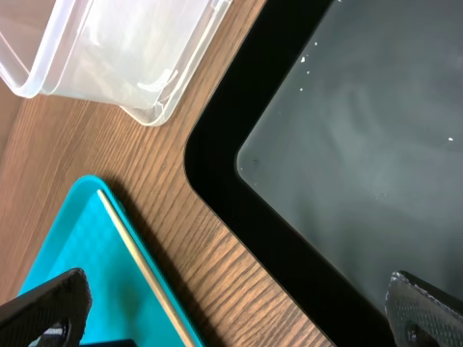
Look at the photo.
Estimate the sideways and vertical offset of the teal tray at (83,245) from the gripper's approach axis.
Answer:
Left by 0.160 m, down by 0.133 m
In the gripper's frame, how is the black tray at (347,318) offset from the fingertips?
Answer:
Right by 0.055 m, down by 0.060 m, forward by 0.039 m
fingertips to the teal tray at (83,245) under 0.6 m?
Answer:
Yep
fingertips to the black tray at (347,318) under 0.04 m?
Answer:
Nope
